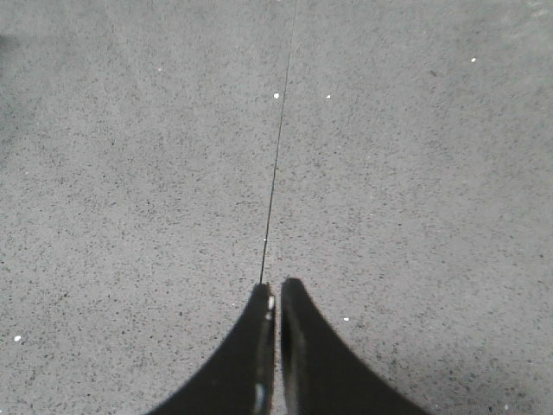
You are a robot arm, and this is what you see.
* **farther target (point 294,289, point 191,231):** Point 191,231.
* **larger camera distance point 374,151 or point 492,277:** Point 374,151.
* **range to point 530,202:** 15 inches.
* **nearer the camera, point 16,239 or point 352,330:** Point 352,330.
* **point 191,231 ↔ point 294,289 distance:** 11 inches.
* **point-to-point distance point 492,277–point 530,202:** 3 inches.
